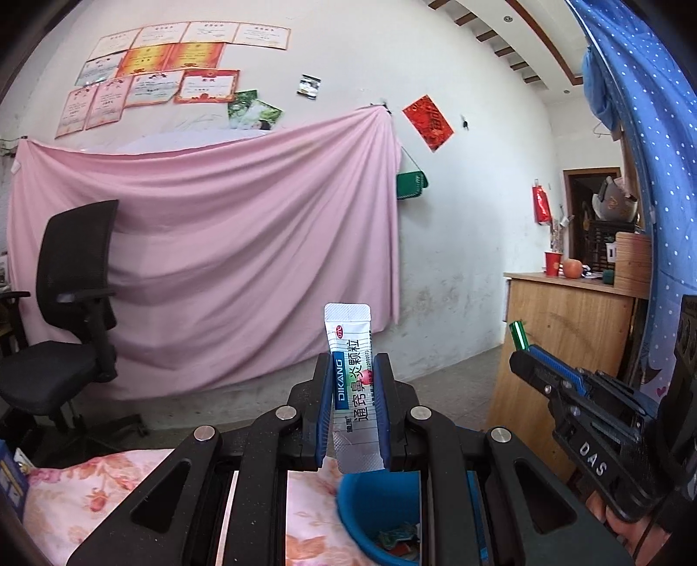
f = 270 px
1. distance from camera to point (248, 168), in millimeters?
891 mm.
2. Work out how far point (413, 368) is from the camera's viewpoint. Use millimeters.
1490 mm.
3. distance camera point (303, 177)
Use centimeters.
101.0 cm.
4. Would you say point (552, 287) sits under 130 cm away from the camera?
Yep.
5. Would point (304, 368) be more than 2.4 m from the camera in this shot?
Nope.
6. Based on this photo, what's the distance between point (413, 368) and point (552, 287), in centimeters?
104.8 cm.
